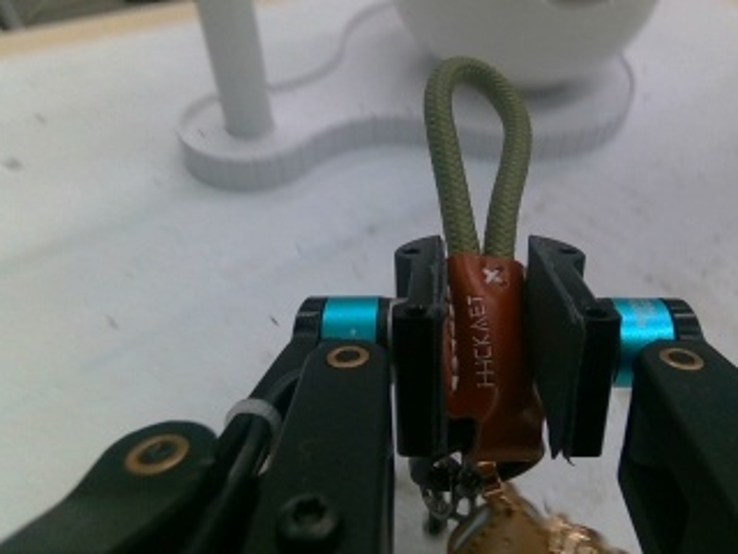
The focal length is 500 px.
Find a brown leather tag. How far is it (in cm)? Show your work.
Pixel: (492, 398)
Edges: (484, 257), (499, 460)
Size in pixels = √((499 − 484)² + (460 − 257)²) = 204 px
Real size ≈ 4.2 cm
Distance from the camera = focal length × real size ÷ size in pixels = 500 × 4.2 ÷ 204 = 10.3 cm
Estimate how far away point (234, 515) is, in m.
0.056
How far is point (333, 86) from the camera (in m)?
0.248
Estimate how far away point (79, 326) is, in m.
0.161
